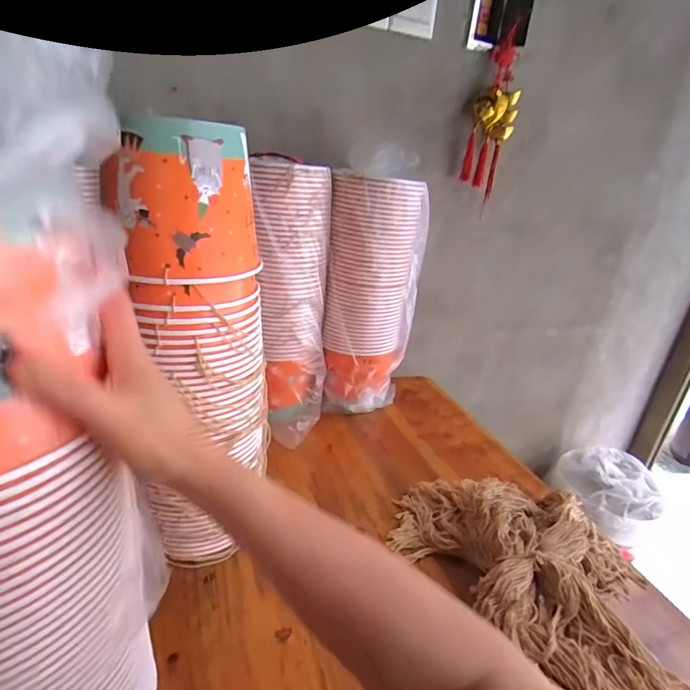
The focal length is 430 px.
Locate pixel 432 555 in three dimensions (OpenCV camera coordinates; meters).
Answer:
(0.113, 0.272, 0.544)

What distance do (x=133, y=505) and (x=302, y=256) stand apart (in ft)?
1.510

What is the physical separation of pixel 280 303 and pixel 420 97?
1.643 ft

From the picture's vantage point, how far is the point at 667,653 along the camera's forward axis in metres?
0.462

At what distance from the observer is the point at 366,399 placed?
33.58 inches

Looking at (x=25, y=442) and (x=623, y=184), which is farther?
(x=623, y=184)

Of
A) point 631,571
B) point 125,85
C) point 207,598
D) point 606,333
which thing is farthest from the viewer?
point 606,333

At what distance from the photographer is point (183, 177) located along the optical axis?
38.3cm

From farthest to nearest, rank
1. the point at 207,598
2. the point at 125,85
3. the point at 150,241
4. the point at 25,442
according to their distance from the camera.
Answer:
the point at 125,85
the point at 207,598
the point at 150,241
the point at 25,442

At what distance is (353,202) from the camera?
0.732 meters

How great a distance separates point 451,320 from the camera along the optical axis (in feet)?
3.797

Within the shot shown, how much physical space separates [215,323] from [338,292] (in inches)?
14.98

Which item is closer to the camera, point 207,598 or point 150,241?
point 150,241

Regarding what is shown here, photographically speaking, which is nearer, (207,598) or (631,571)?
(207,598)

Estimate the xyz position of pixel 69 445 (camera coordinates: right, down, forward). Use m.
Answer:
(-0.148, 0.054, 0.234)

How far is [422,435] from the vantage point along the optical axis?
0.806 metres

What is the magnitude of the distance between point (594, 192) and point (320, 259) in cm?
95.4

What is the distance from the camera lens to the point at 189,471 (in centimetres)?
25.5

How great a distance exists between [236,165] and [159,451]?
0.283 meters

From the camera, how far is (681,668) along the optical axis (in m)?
0.448

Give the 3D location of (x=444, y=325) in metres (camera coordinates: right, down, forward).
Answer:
(0.271, -0.052, 1.164)

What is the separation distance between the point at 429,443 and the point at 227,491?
1.881 ft

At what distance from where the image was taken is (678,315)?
1.345 metres
